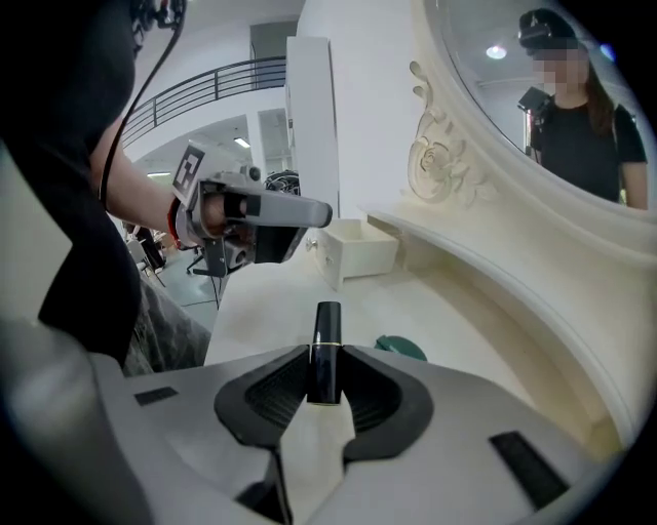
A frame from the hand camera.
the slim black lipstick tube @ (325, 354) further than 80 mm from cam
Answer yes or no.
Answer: yes
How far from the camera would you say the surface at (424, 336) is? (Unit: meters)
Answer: Around 0.152 m.
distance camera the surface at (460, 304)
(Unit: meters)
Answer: It's roughly 0.183 m from the lens.
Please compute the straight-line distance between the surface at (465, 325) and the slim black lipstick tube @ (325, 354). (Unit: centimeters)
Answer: I get 18.3 cm.
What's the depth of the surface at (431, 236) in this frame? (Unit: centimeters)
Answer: Approximately 16.4 cm.
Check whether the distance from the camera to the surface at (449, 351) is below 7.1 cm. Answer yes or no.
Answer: no
